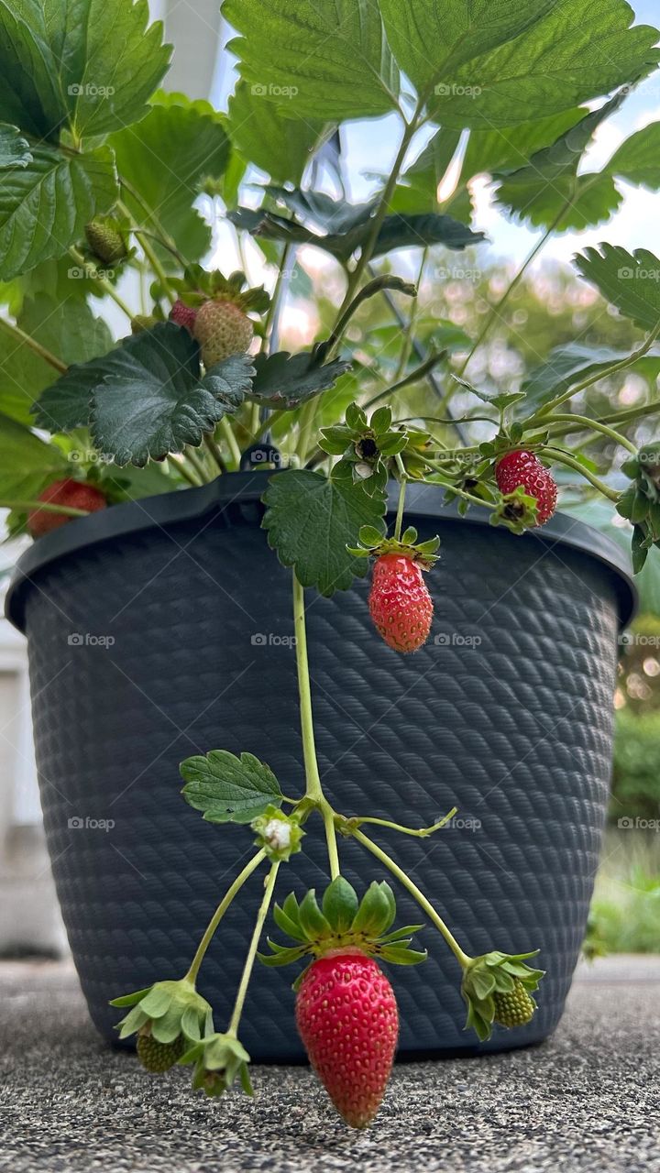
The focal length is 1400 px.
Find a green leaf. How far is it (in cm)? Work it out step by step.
Position in the image: (359, 231)
Opposite edges: (228, 217), (481, 235)
Size in the image = √((481 - 228)² + (235 - 217)²) = 254 px
Real size ≈ 7.7 cm
Distance from the camera = focal length · real size / size in the image = 1400 · 7.7 / 254 = 42.4 cm
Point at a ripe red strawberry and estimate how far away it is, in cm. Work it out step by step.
Position in the image: (350, 1030)
Opposite edges: (338, 955), (362, 1126)
Size in the image = √((362 - 338)² + (1126 - 955)²) = 173 px
Real size ≈ 3.9 cm
Distance from the camera = focal length · real size / size in the image = 1400 · 3.9 / 173 = 31.6 cm
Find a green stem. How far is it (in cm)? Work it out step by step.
Position in the image: (377, 218)
Opposite edges: (328, 356), (420, 104)
Size in the image = √((420 - 328)² + (356 - 104)²) = 268 px
Real size ≈ 8.1 cm
Distance from the camera = focal length · real size / size in the image = 1400 · 8.1 / 268 = 42.3 cm
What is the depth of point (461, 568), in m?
0.423
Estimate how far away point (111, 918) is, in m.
0.428
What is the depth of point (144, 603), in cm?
42.7
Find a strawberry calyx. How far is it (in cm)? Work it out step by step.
Position in the image: (343, 926)
Opposite edges: (267, 938), (423, 926)
Size in the image = √((423 - 267)² + (938 - 926)²) = 156 px
Real size ≈ 3.6 cm
Distance from the camera = focal length · real size / size in the image = 1400 · 3.6 / 156 = 32.3 cm
